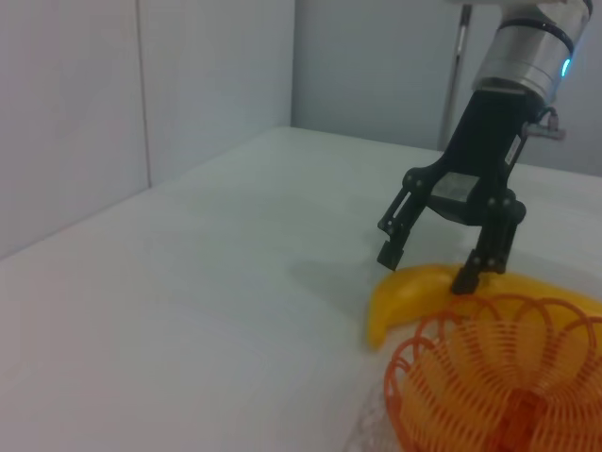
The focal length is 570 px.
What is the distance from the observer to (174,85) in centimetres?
65.4

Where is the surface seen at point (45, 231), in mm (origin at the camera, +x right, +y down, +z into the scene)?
(-227, 5, 513)

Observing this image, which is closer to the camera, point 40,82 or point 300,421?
point 300,421

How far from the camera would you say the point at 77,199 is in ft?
1.784

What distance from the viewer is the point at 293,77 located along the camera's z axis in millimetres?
970

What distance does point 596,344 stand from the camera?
1.117 feet

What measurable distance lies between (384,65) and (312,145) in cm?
18.4

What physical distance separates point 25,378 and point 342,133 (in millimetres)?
710

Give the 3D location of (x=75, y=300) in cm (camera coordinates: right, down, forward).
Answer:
(-16.6, 5.5, 42.3)

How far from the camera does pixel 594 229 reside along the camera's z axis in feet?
1.963

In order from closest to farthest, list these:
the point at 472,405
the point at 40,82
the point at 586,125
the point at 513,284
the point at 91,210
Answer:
the point at 472,405, the point at 513,284, the point at 40,82, the point at 91,210, the point at 586,125

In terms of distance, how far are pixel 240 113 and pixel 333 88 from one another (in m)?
0.208

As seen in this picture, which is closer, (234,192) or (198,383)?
(198,383)

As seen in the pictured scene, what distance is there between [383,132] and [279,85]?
18.4cm

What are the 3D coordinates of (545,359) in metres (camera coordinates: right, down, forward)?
(0.146, 0.080, 0.349)

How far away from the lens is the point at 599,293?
47.7 centimetres

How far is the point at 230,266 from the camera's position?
484 millimetres

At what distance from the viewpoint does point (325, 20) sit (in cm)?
91.7

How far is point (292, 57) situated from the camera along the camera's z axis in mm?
943

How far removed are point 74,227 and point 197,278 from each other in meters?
0.155

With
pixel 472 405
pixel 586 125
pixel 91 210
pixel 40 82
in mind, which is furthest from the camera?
pixel 586 125

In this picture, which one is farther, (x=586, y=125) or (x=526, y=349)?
(x=586, y=125)

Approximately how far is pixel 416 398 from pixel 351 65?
71.3cm
